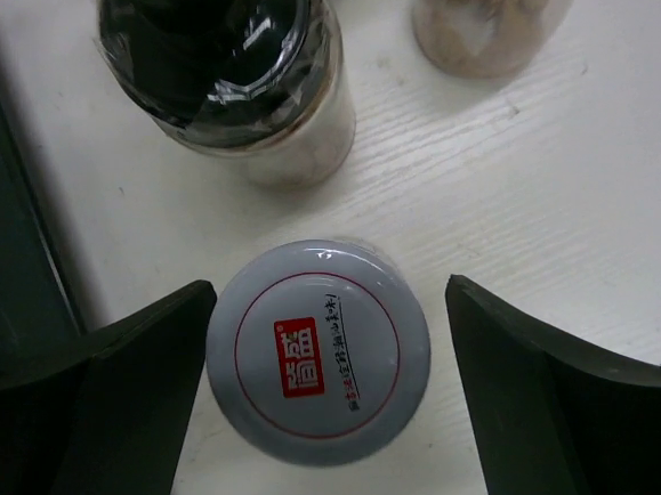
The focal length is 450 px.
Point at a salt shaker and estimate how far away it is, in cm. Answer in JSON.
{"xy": [488, 9], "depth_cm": 17.0}
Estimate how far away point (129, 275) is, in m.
0.224
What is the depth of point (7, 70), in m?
0.227
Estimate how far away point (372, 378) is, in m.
0.112
